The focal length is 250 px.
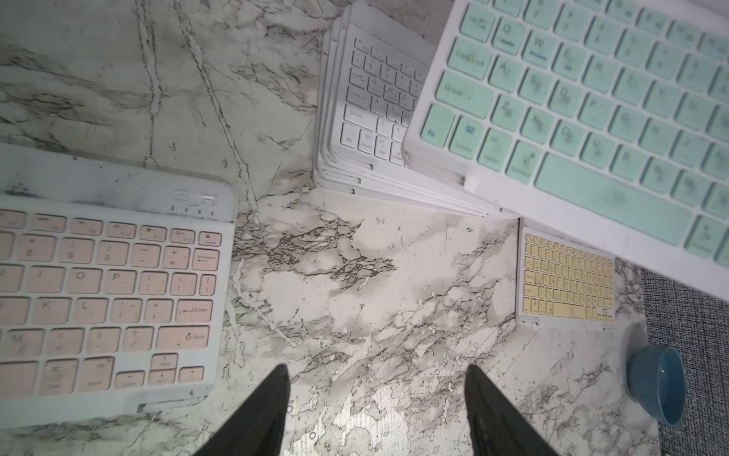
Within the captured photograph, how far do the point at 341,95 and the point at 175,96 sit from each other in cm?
12.3

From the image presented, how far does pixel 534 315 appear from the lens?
340mm

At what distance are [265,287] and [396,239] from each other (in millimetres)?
129

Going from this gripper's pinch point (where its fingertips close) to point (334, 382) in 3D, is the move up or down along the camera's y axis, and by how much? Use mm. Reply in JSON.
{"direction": "down", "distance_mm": 73}

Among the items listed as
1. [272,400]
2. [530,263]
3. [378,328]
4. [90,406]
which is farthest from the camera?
[530,263]

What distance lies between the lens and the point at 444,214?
28.9 cm

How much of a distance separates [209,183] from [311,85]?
0.121 m

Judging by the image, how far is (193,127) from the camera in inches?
7.42

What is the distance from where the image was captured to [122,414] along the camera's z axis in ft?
0.520

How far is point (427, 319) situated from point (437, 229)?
0.301 feet

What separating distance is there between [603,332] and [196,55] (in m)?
0.632

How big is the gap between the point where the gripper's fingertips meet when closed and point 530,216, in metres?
0.104

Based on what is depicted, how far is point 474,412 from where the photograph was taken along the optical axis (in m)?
0.077

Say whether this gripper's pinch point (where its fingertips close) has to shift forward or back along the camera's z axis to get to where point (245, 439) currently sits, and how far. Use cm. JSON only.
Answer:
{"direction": "back", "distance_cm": 2.8}

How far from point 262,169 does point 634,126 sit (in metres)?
0.235

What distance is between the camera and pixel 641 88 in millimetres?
127

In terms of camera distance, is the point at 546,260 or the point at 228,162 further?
the point at 546,260

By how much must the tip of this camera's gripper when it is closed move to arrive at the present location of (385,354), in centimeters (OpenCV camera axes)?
(1.5, 6.1, 14.9)

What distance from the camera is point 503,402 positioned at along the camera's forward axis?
6.6 cm

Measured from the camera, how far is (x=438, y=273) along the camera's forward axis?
0.280m

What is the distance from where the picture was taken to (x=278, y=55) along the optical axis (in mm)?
220

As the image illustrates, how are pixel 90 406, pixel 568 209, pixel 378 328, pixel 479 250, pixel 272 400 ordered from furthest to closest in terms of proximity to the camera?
pixel 479 250
pixel 378 328
pixel 90 406
pixel 568 209
pixel 272 400

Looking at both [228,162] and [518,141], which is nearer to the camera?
[518,141]

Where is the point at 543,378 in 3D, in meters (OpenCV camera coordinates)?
(0.235, 0.187, 0.343)

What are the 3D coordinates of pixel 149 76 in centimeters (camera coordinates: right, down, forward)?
(-15.6, -10.2, 17.9)

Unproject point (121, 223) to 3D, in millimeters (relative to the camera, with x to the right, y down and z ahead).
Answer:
(-162, -5, 165)

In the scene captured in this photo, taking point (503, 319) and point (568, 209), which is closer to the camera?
point (568, 209)
